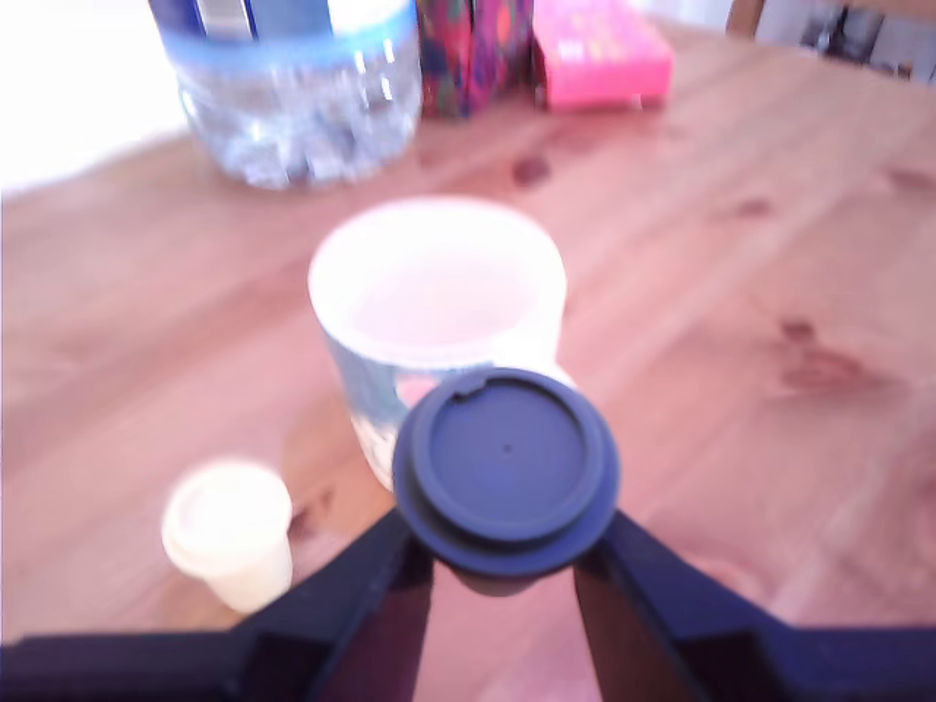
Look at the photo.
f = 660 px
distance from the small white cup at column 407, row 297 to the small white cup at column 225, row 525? 4.1 in
